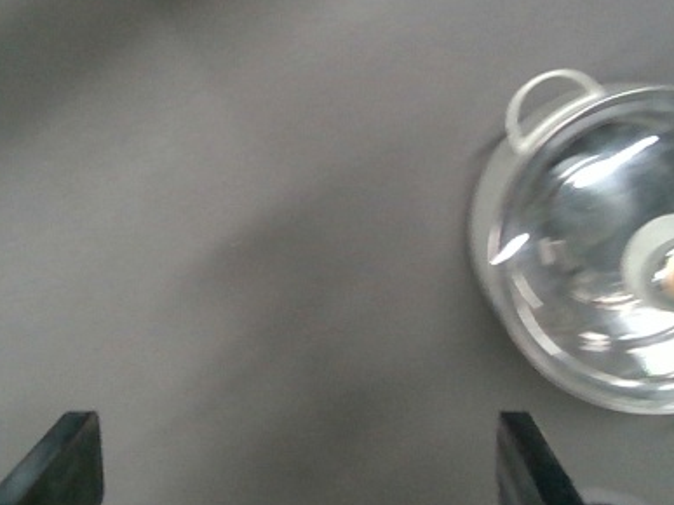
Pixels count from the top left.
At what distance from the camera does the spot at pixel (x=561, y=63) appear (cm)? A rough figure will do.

~59 centimeters

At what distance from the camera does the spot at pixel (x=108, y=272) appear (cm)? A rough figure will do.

~66 centimeters

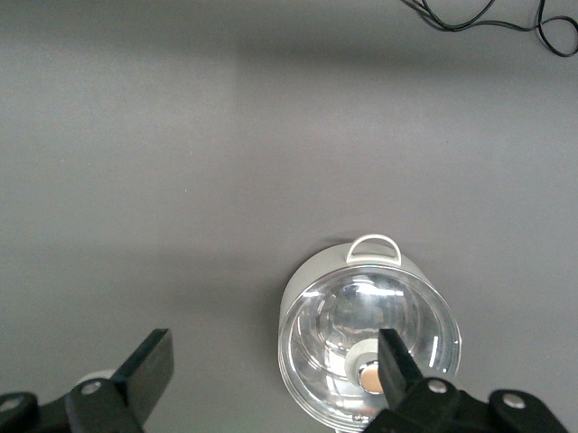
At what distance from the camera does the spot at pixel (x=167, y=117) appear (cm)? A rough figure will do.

~55 centimeters

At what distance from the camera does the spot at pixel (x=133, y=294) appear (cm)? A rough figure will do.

~60 centimeters

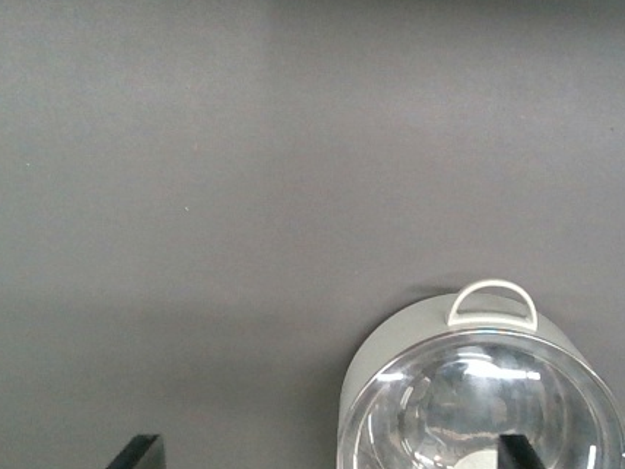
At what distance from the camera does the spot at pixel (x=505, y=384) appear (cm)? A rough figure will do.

~54 centimeters

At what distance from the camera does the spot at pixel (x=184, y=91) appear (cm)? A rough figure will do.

~56 centimeters

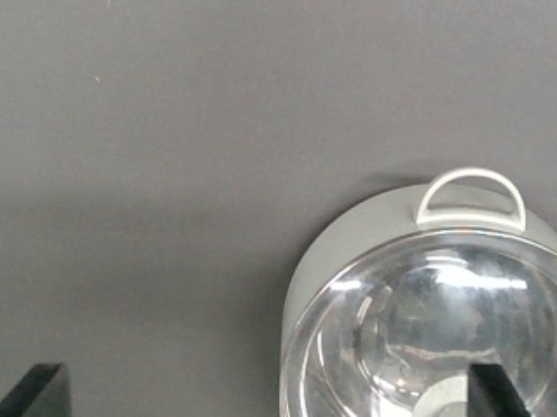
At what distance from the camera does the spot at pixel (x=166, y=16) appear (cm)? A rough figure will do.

~53 centimeters

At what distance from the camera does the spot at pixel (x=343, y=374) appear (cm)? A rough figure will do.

~55 centimeters

